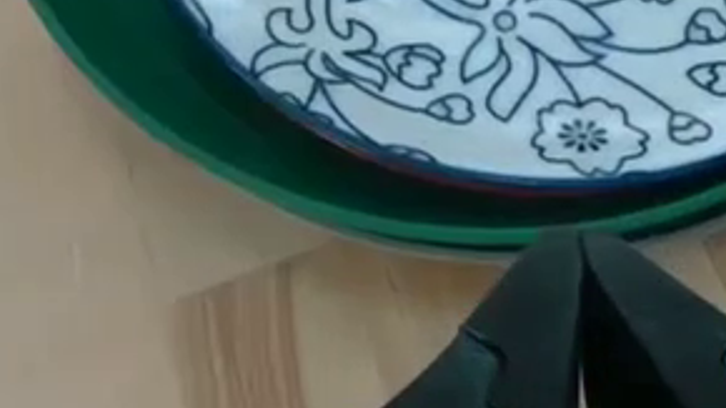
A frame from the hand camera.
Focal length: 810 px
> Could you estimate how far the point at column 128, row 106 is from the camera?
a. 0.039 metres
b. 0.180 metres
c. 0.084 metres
b
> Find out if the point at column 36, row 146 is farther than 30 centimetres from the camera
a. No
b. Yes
a
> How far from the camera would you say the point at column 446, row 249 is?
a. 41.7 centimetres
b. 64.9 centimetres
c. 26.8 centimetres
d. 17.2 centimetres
d
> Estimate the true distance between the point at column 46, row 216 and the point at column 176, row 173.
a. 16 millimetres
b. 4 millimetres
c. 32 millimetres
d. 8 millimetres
c
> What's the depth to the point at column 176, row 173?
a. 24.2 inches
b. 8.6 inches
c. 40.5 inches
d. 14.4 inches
b
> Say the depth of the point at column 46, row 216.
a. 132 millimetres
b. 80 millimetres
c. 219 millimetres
c
